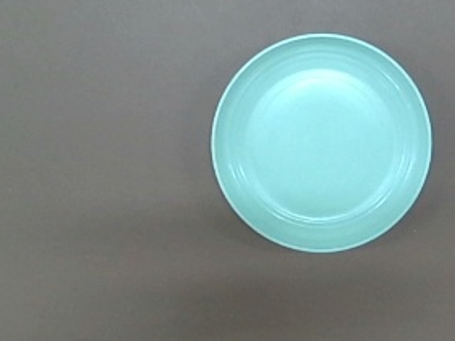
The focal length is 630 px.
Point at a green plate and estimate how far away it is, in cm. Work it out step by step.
Location: (323, 131)
Opposite edges: (213, 143), (430, 143)
Apparent size = 430 - 213 = 217 px
Actual size ~ 19.5 cm
Distance = focal length * actual size / apparent size = 630 * 19.5 / 217 = 56.6 cm
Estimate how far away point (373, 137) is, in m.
0.578
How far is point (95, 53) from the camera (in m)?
0.569
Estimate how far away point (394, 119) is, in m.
0.572
